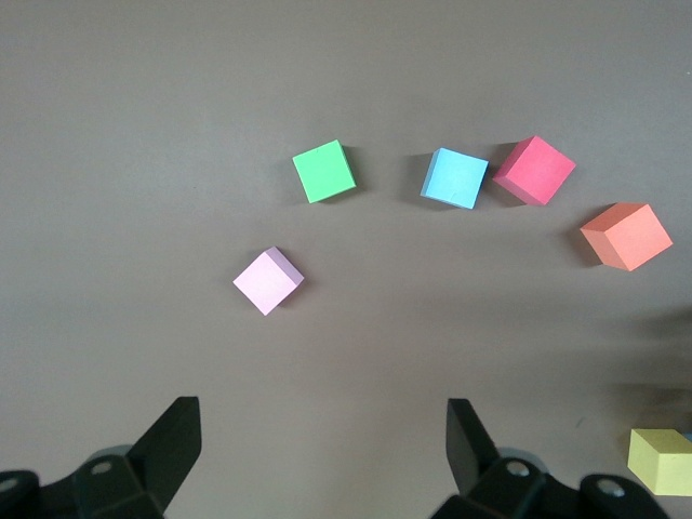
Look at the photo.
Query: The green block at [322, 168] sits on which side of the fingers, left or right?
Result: I'd say left.
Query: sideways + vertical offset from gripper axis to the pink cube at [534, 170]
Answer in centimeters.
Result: The in-plane displacement from the gripper axis to the pink cube at [534, 170] amounts to 23.3 cm to the right and 14.5 cm up.
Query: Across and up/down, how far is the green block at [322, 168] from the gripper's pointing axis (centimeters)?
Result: Move the gripper 2.3 cm to the left and 14.9 cm up.
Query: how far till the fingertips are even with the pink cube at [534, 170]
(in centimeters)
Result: Approximately 35.3 cm.
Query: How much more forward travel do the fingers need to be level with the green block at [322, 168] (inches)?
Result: Around 14.3 in to go.
